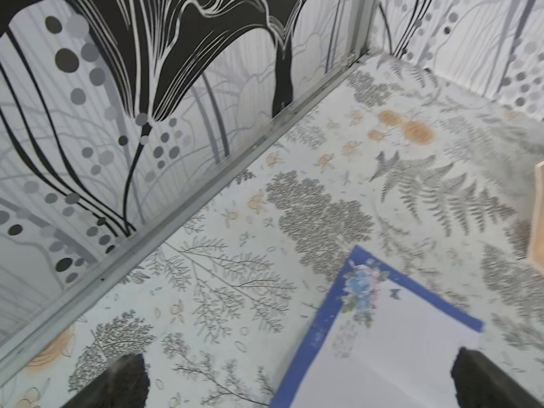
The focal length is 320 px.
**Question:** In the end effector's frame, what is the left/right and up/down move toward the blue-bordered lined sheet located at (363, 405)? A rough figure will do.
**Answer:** 2 in right; 6 in down

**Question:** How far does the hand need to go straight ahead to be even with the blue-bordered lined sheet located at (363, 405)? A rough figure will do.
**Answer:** 3 in

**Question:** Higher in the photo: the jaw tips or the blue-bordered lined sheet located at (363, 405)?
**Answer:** the jaw tips

